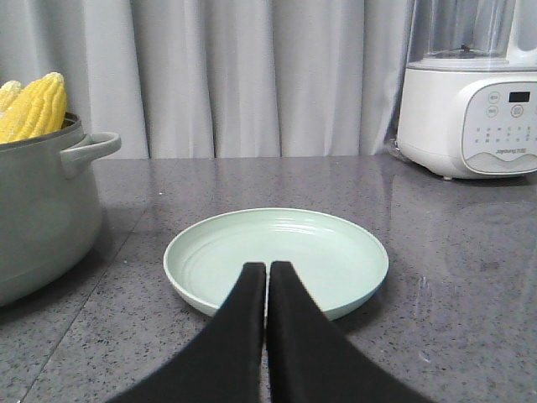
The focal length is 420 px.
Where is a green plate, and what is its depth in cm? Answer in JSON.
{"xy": [340, 262], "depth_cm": 39.5}
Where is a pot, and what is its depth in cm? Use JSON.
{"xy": [49, 197], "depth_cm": 33.5}
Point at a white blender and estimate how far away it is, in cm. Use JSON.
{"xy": [468, 117], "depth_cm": 58.7}
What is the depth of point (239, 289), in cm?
9.8
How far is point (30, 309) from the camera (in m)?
0.345
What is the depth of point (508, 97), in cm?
58.1
